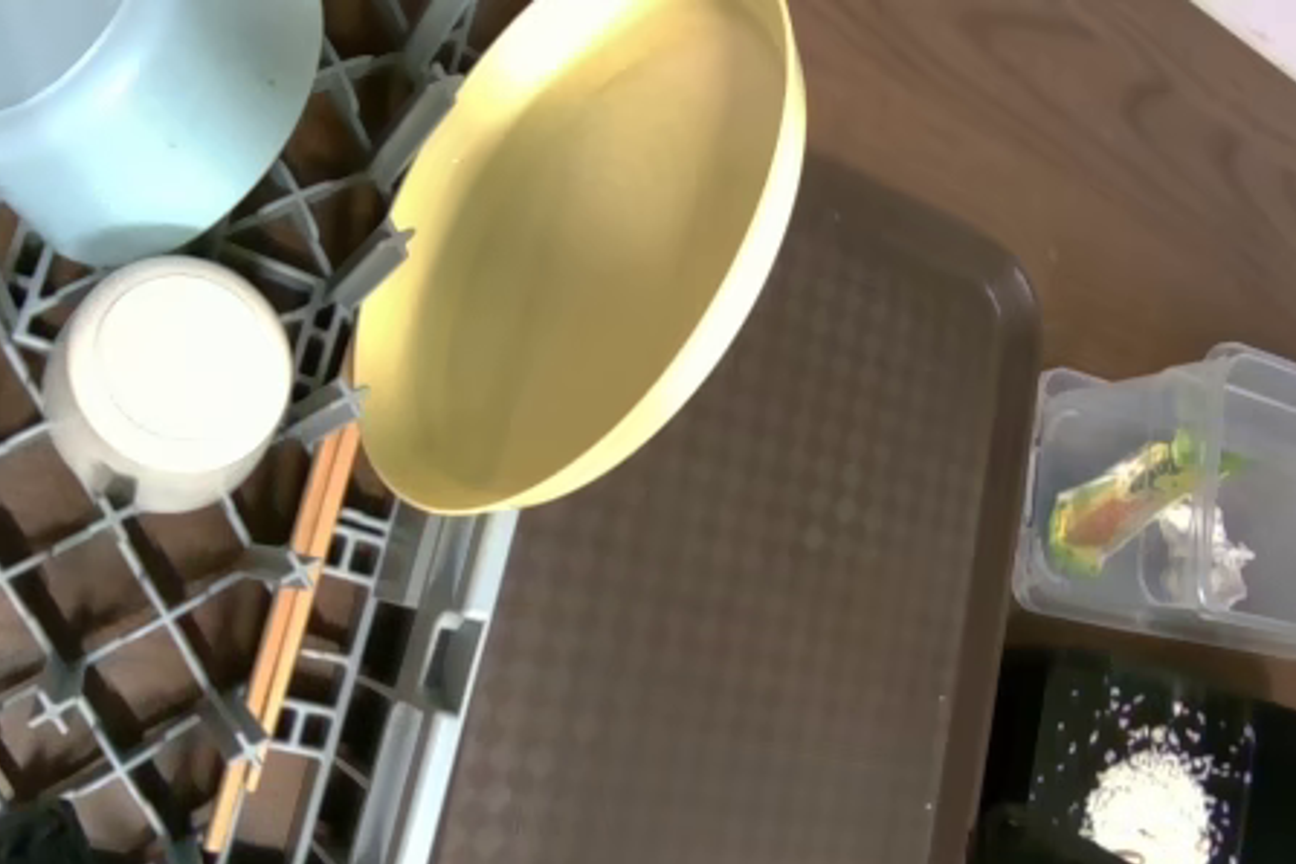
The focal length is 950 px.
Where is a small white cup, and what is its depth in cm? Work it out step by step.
Location: (169, 384)
Opposite edges: (71, 322), (269, 448)
Apparent span = √((269 - 71)² + (448 - 322)²) = 235 px
Actual span ≈ 5.9 cm
Distance = focal length × actual span / apparent span = 950 × 5.9 / 235 = 23.9 cm
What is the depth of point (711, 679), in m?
0.44
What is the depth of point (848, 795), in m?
0.47
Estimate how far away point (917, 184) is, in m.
0.50
